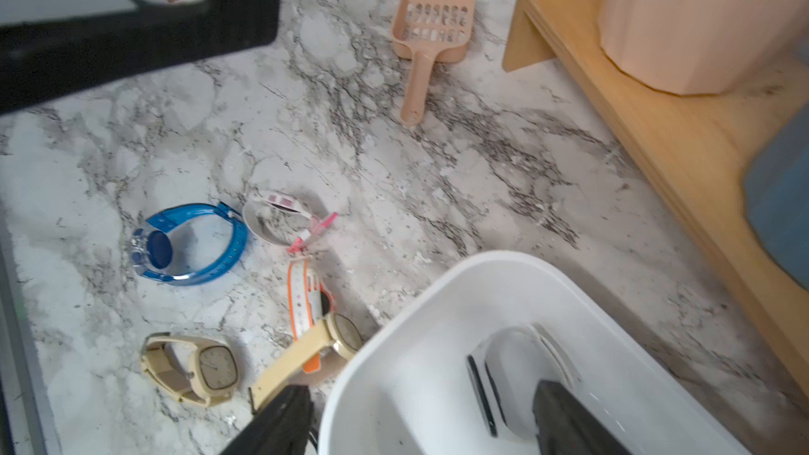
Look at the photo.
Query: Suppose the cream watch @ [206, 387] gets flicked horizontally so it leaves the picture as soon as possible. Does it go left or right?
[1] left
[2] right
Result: [1] left
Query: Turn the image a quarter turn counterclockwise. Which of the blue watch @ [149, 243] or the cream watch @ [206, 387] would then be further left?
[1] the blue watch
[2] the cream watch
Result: [1] the blue watch
